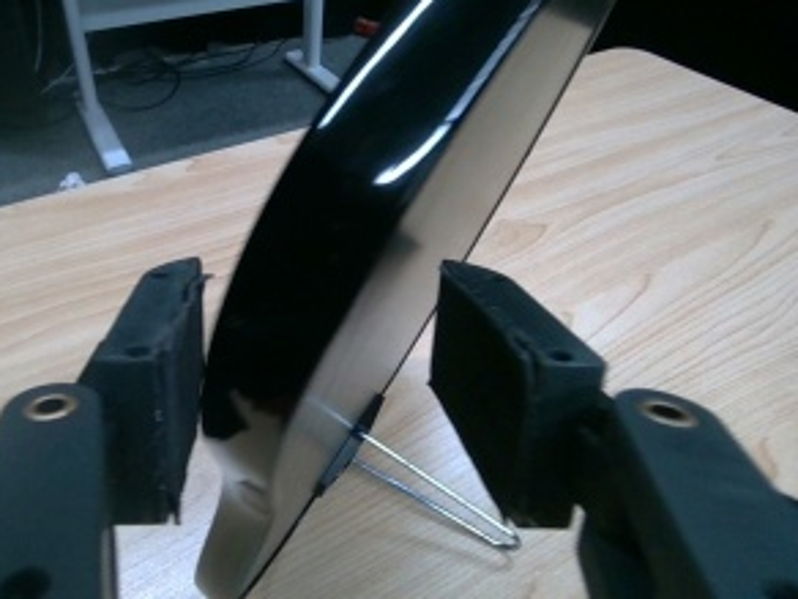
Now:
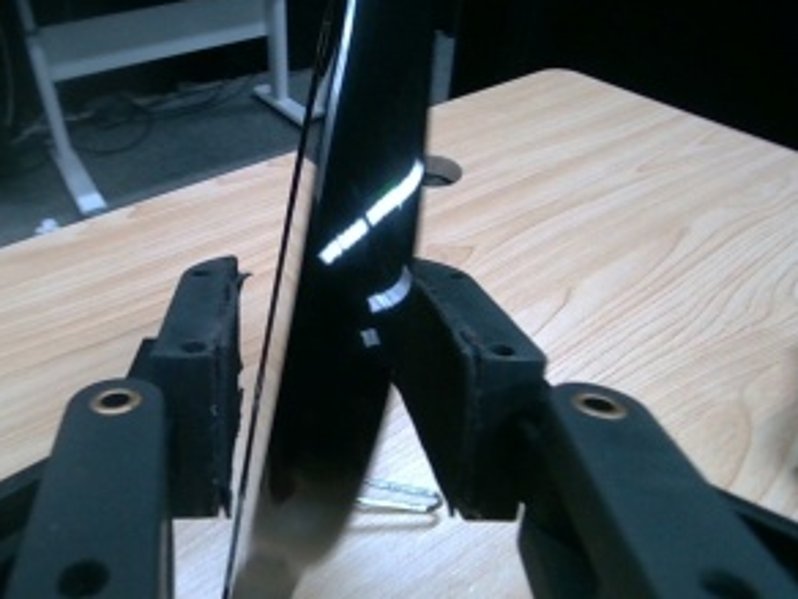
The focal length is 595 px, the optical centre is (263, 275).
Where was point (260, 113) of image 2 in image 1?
[291, 79]
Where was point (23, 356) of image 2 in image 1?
[83, 304]
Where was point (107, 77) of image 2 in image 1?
[138, 32]
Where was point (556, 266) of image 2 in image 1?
[633, 251]
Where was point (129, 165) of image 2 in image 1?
[156, 123]
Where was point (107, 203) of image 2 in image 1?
[133, 161]
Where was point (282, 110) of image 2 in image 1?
[313, 78]
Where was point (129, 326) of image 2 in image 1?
hidden
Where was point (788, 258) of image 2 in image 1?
out of view
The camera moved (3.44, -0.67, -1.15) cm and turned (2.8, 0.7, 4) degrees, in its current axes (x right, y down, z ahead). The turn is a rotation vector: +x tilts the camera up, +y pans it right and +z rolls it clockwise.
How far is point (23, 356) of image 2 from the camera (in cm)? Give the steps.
In image 1: (83, 304)
Lens distortion: small
With the camera's turn undone = (83, 304) rotated by (-2.8, -0.7, -4) degrees = (78, 346)
Shift in x = 78 - 23 = 55 px
Pixels from centre = 78 - 263 = -185 px
Depth = (focal length * move right - pixels from centre * move ahead) / shift = (595 * 3.44 - (-185) * (-1.15)) / 55 = (2046.8 - 212.75) / 55 = 1834.05 / 55 = 33.3 cm
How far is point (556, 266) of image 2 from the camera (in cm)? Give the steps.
In image 1: (633, 251)
Lens distortion: small
With the camera's turn undone = (633, 251) rotated by (-2.8, -0.7, -4) degrees = (621, 255)
Shift in x = 621 - 556 = 65 px
Pixels from centre = 621 - 263 = 358 px
Depth = (focal length * move right - pixels from centre * move ahead) / shift = (595 * 3.44 - 358 * (-1.15)) / 65 = (2046.8 - (-411.7)) / 65 = 2458.5 / 65 = 37.8 cm
